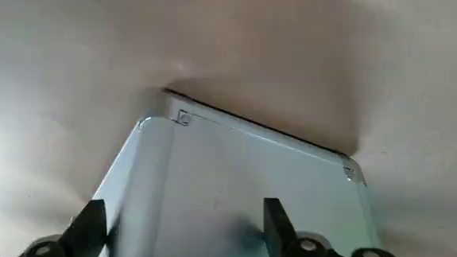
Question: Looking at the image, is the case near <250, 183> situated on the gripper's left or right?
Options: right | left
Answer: right

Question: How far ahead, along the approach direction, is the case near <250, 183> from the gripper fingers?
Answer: 0.7 centimeters.

